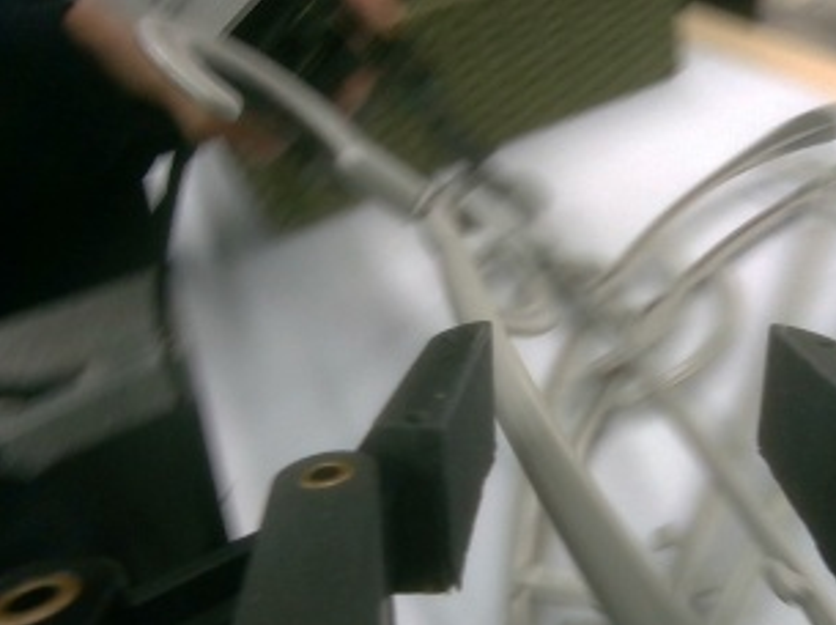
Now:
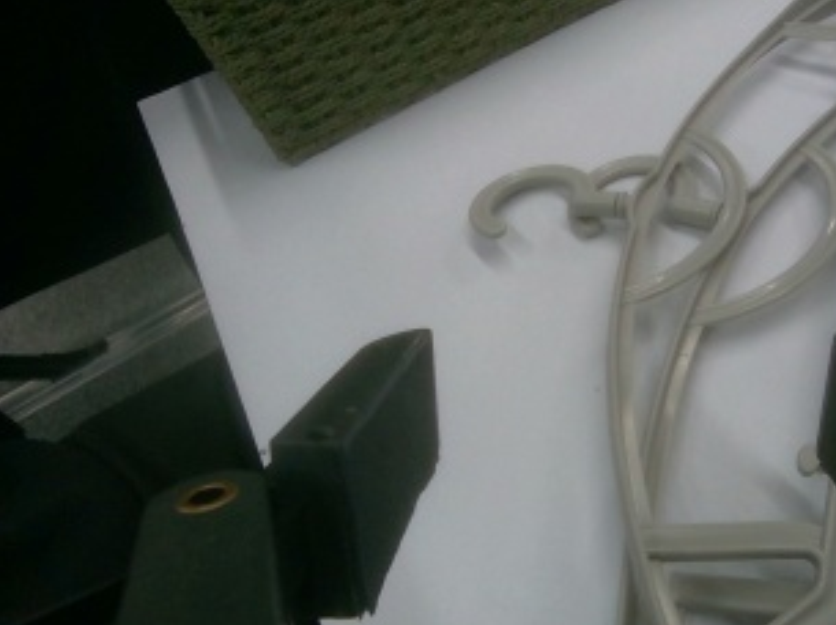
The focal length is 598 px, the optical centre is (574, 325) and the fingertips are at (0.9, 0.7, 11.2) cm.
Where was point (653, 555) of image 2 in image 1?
[536, 597]
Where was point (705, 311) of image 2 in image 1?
[610, 400]
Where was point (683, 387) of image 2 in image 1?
[581, 464]
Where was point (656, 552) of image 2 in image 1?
[538, 592]
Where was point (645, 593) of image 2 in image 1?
out of view
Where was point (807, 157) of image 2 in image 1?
[714, 269]
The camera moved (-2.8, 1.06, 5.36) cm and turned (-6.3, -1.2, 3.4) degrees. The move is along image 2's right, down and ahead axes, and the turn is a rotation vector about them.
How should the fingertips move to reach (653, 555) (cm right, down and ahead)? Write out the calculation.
In image 1: (536, 597)
Lens distortion: small
With the camera's turn undone = (536, 597) rotated by (6.3, 1.2, -3.4) degrees = (563, 522)
Parallax in x = 563 - 653 = -90 px
Pixels from centre = 563 - 574 = -11 px
Depth = (focal length * move right - pixels from centre * move ahead) / parallax = (598 * (-2.8) - (-11) * 5.36) / (-90) = (-1674.4 - (-58.96)) / (-90) = -1615.44 / (-90) = 17.9 cm
Right of the camera = (x - centre x) * depth / focal length = (653 - 574) * 17.9 / 598 = 2.4 cm
Down from the camera = (y - centre y) * depth / focal length = (555 - 325) * 17.9 / 598 = 6.9 cm
From the fingertips = (right, down, depth) - fingertips = (2.4, 6.9, 17.9) - (0.9, 0.7, 11.2) = (1.5, 6.2, 6.7) cm
Between the fingers? no
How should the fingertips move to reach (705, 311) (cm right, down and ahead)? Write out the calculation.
In image 1: (610, 400)
Lens distortion: small
With the camera's turn undone = (610, 400) rotated by (6.3, 1.2, -3.4) degrees = (625, 331)
Parallax in x = 625 - 705 = -80 px
Pixels from centre = 625 - 574 = 51 px
Depth = (focal length * move right - pixels from centre * move ahead) / parallax = (598 * (-2.8) - 51 * 5.36) / (-80) = (-1674.4 - 273.36) / (-80) = -1947.76 / (-80) = 24.3 cm
Right of the camera = (x - centre x) * depth / focal length = (705 - 574) * 24.3 / 598 = 5.3 cm
Down from the camera = (y - centre y) * depth / focal length = (311 - 325) * 24.3 / 598 = -0.6 cm
From the fingertips = (right, down, depth) - fingertips = (5.3, -0.6, 24.3) - (0.9, 0.7, 11.2) = (4.4, -1.3, 13.1) cm
Between the fingers? no
